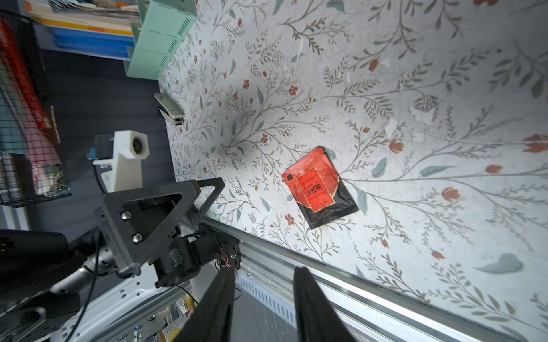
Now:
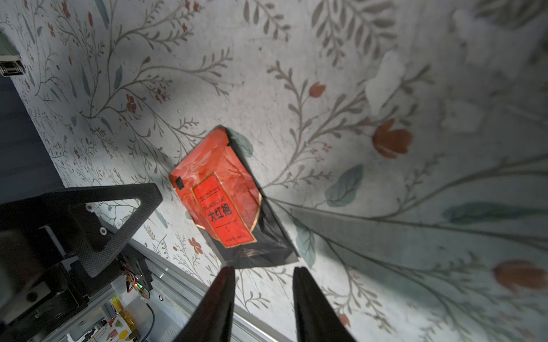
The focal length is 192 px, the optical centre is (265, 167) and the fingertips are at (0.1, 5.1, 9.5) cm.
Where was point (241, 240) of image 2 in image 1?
[325, 204]
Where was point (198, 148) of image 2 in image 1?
[305, 157]
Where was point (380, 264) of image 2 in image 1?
[399, 203]
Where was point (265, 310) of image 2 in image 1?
[336, 255]
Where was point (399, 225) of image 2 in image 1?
[404, 181]
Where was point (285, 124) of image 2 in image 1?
[352, 143]
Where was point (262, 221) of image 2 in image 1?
[339, 191]
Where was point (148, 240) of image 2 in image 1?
[248, 225]
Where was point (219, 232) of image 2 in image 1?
[311, 202]
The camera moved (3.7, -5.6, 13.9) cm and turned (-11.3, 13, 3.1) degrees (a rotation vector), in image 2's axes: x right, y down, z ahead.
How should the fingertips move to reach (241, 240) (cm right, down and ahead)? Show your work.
In image 1: (325, 204)
Lens distortion: small
Without the rotation = (325, 204) rotated by (11.3, -13, -3.1) degrees = (280, 163)
Disparity in y = 163 - 240 = -77 px
Pixels from centre = 163 - 167 = -4 px
Depth = (focal length * move down - pixels from centre * move ahead) / disparity = (192 * (-5.6) - (-4) * 13.9) / (-77) = (-1075.2 - (-55.6)) / (-77) = -1019.6 / (-77) = 13.2 cm
Right of the camera ~ -1.6 cm
Down from the camera ~ 4.7 cm
From the fingertips = (right, down, depth) - fingertips = (-1.6, 4.7, 13.2) - (0.1, 5.1, 9.5) = (-1.7, -0.4, 3.7) cm
Between the fingers? no
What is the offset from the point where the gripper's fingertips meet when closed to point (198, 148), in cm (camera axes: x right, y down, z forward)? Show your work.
In image 1: (305, 157)
Lens distortion: small
Without the rotation = (305, 157) rotated by (11.3, -13, -3.1) degrees = (260, 118)
Disparity in x = 260 - 198 = 62 px
Pixels from centre = 260 - 265 = -5 px
Depth = (focal length * move right - pixels from centre * move ahead) / disparity = (192 * 3.7 - (-5) * 13.9) / 62 = (710.4 - (-69.5)) / 62 = 779.9 / 62 = 12.6 cm
Right of the camera = (x - centre x) * depth / focal length = (198 - 265) * 12.6 / 192 = -4.4 cm
Down from the camera = (y - centre y) * depth / focal length = (148 - 167) * 12.6 / 192 = -1.2 cm
From the fingertips = (right, down, depth) - fingertips = (-4.4, -1.2, 12.6) - (0.1, 5.1, 9.5) = (-4.5, -6.3, 3.1) cm
Between the fingers? no
